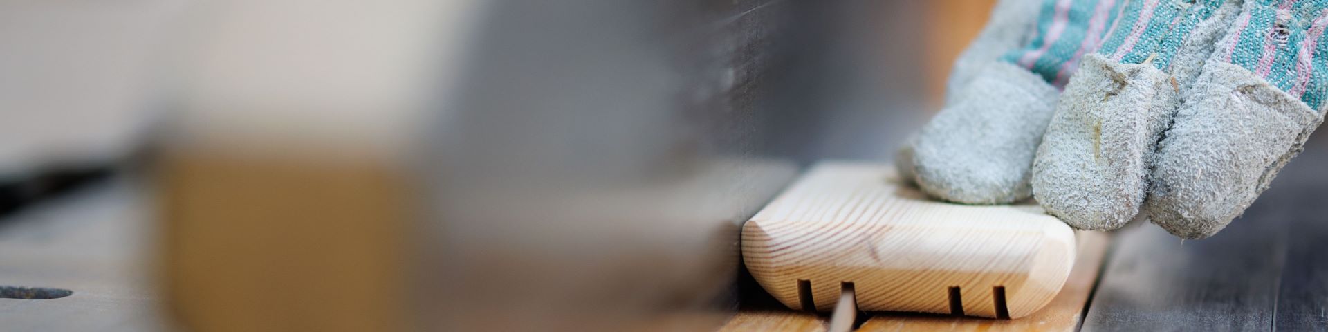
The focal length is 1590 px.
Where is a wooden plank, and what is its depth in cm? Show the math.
Location: (905, 247)
Opposite edges: (743, 232), (1072, 263)
Size in pixels = sqrt((1072 - 743)^2 + (263 - 232)^2) = 330 px
Real size ≈ 14.0 cm
Distance = focal length * real size / size in pixels = 1590 * 14.0 / 330 = 67.5 cm
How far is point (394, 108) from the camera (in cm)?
44.7
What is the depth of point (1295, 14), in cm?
65.0
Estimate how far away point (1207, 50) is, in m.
0.66
